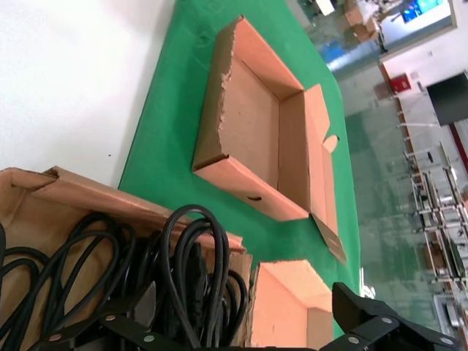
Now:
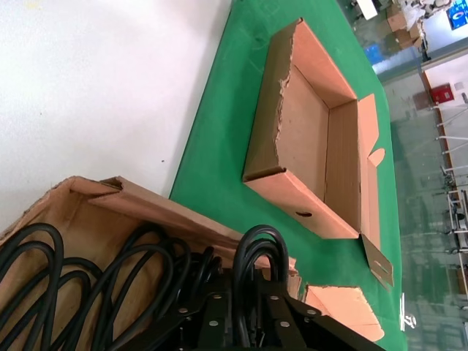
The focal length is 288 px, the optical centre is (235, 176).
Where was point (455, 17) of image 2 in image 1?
[406, 12]
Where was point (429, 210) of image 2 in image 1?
[395, 194]
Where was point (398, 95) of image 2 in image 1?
[360, 87]
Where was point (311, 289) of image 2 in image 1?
[263, 266]
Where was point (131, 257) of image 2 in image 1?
[79, 245]
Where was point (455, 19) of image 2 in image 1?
[406, 13]
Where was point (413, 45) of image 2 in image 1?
[370, 39]
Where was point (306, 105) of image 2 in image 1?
[256, 98]
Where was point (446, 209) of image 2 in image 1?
[410, 192]
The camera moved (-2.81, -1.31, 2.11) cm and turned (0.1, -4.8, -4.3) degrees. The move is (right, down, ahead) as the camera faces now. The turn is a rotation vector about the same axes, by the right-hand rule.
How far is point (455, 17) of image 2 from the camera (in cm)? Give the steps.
Match in image 1: (406, 12)
Lens distortion: small
Corrected for the turn = (406, 12) rotated by (-0.1, 4.8, 4.3) degrees = (453, 18)
Parallax in x = 453 - 455 = -2 px, too small to triangulate
Estimated depth ≈ 437.5 cm
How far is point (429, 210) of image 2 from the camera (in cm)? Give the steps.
Match in image 1: (395, 194)
Lens distortion: small
Corrected for the turn = (395, 194) rotated by (-0.1, 4.8, 4.3) degrees = (426, 209)
Parallax in x = 426 - 429 = -3 px, too small to triangulate
Estimated depth ≈ 361.0 cm
